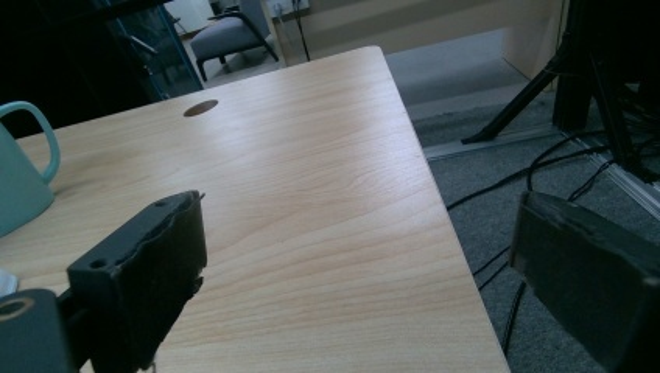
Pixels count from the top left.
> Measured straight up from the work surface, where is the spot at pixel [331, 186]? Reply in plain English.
Measured up from the work surface, the spot at pixel [331, 186] is at 0.0 centimeters.
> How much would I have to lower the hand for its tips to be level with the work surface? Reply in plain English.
The tool tip's height over the work surface is 6.3 centimeters.
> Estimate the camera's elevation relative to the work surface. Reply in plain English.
The lens's height over the work surface is 13.4 centimeters.
